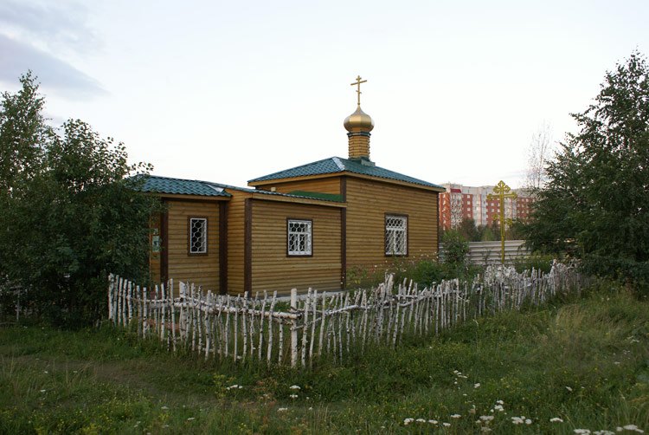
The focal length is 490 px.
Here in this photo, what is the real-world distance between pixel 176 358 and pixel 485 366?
399 centimetres

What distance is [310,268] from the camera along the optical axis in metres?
14.4

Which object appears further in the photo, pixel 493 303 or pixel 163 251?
pixel 163 251

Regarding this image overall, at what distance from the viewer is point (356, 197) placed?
16109 mm

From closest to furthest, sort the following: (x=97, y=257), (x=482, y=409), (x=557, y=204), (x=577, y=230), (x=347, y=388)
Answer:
(x=482, y=409) < (x=347, y=388) < (x=97, y=257) < (x=577, y=230) < (x=557, y=204)

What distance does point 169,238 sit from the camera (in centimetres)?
1188

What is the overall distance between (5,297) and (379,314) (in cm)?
716

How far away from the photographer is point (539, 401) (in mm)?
4629

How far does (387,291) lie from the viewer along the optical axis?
23.3 feet

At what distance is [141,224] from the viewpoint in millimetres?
9188

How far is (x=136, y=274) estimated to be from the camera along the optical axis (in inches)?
355

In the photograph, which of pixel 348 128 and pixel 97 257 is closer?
pixel 97 257

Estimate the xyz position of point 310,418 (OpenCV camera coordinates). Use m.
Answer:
(-0.13, 1.83, 4.48)

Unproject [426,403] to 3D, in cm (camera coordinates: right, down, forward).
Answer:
(96, 175, 466)

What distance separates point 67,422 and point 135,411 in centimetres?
58

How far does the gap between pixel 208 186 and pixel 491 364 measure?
9197 mm

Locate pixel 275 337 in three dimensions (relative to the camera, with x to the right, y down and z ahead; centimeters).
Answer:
(-63, 155, 638)

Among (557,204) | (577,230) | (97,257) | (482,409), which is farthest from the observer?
(557,204)

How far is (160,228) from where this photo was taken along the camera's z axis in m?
11.7

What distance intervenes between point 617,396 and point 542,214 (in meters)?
17.2

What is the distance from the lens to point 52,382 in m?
5.40

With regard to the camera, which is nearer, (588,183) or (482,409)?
(482,409)

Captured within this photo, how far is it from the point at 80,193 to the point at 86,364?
362 centimetres
